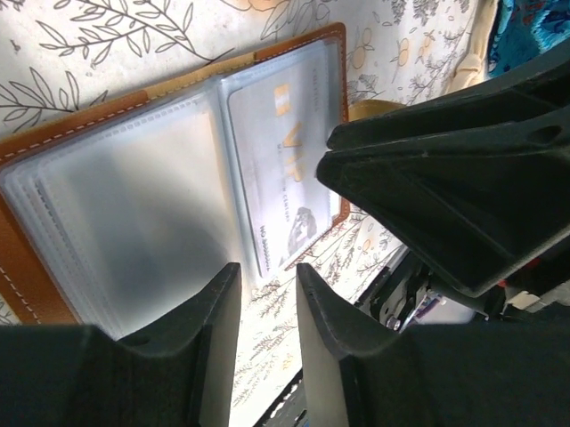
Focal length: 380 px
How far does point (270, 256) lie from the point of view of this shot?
~17.2 centimetres
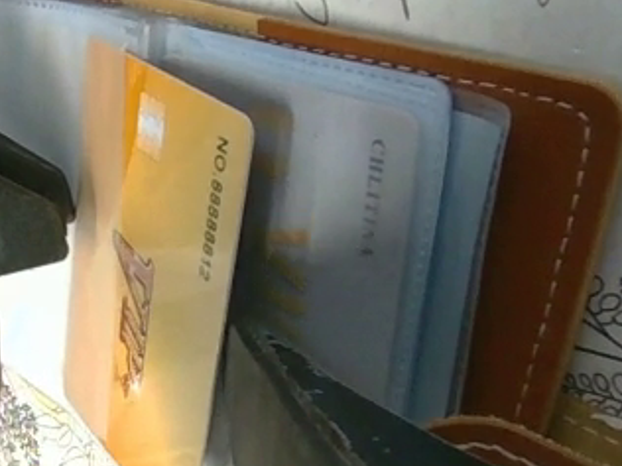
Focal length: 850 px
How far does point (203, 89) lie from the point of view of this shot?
~14.5 centimetres
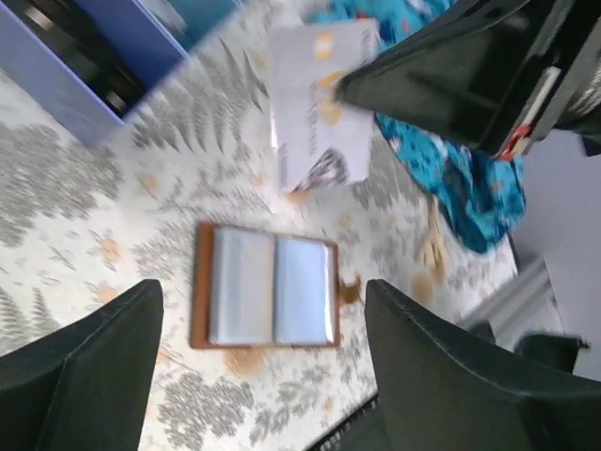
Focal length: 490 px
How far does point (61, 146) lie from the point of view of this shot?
~34.6 centimetres
